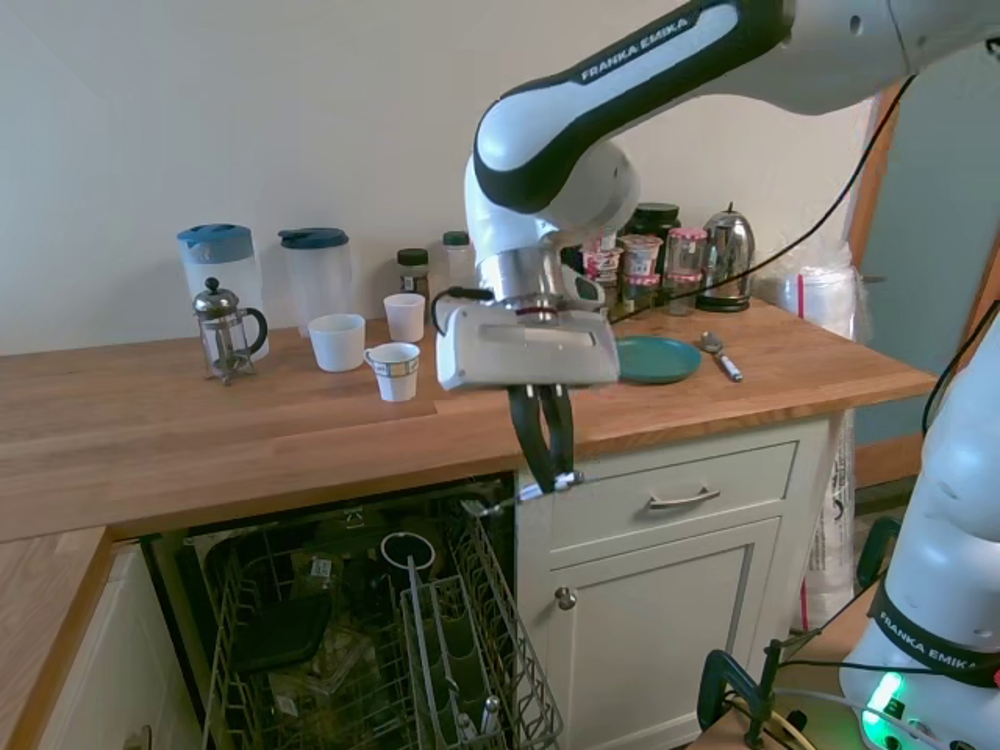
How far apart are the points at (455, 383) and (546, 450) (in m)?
0.106
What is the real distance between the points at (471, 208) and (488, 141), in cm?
12.8
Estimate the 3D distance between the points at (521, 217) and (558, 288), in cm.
7.7
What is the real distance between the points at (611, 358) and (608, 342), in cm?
1.7
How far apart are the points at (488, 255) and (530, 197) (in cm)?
11.2
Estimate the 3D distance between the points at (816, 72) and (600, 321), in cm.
28.4
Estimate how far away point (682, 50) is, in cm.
44.0
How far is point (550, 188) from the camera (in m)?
0.498
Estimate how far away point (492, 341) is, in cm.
57.1
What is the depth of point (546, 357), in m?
0.599
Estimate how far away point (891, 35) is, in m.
0.421
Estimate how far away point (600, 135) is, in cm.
47.5
